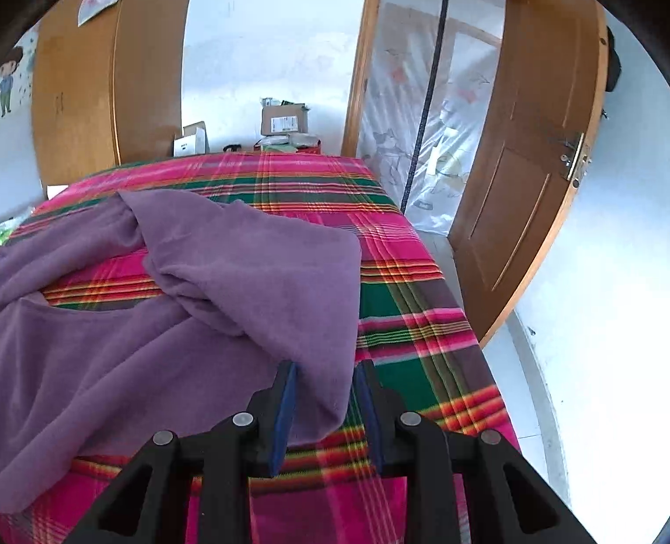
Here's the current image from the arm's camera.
What's the distance from my viewpoint to point (334, 68)?
A: 104.0 centimeters
B: 226.3 centimeters
C: 47.8 centimeters
A
What is the distance between the camera and point (189, 213)?
A: 23.6 centimeters
B: 11.8 centimeters
A
Is point (487, 173) less than 270 centimeters from the camera?
A: No
B: Yes
B
Can you tell if point (198, 90) is more than 60 centimeters away from the camera?
A: Yes
B: No
A
Estimate the true distance between point (198, 90) and point (487, 173).
A: 357.8 centimeters
B: 164.9 centimeters
C: 76.0 centimeters
D: 776.5 centimeters
B
From where this photo was taken, how far away is point (223, 97)?
A: 112.8 centimeters
B: 174.9 centimeters
A
What's the camera depth reading for point (428, 443)?
A: 6.1 centimeters
B: 3.7 centimeters
A
